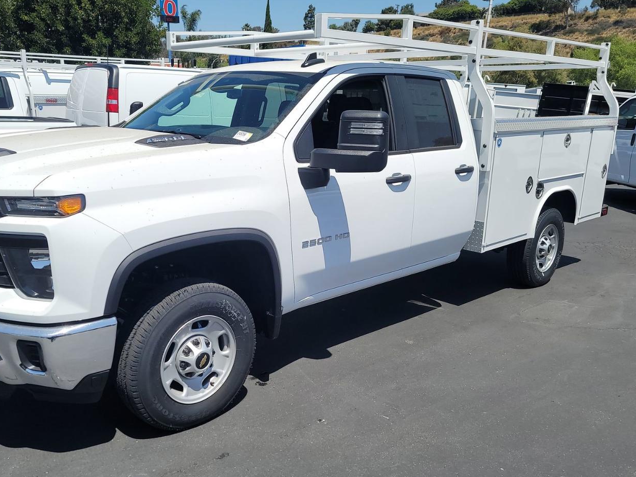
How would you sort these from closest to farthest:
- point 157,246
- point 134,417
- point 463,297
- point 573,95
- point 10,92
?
1. point 157,246
2. point 134,417
3. point 463,297
4. point 573,95
5. point 10,92

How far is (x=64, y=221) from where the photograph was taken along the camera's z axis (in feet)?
8.91

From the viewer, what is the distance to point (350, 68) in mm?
4179

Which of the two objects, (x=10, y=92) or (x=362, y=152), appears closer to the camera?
(x=362, y=152)

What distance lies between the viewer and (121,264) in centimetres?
287

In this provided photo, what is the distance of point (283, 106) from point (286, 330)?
6.53 ft

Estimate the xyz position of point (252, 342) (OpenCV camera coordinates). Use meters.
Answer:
(-0.38, 0.61, 3.59)

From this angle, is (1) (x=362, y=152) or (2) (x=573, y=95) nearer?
(1) (x=362, y=152)

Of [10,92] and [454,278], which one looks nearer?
[454,278]

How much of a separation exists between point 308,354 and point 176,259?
1.63m

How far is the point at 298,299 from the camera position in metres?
3.88

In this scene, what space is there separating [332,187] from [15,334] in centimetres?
202

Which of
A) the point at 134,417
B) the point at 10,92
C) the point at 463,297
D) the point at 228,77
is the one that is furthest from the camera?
the point at 10,92

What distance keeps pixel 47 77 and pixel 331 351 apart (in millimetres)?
10539

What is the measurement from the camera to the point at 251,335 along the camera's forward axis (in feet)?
11.7

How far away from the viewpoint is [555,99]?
24.1 feet

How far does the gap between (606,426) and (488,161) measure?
2.25 m

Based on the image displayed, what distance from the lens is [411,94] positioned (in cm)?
460

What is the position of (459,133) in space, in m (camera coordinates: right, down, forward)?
(1.12, -0.83, 4.94)

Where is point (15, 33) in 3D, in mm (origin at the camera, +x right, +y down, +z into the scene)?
(-16172, -10977, 31902)

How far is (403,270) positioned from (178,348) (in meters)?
2.04

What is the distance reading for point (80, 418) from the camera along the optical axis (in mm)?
3546

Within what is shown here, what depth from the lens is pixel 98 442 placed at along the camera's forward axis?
10.9ft
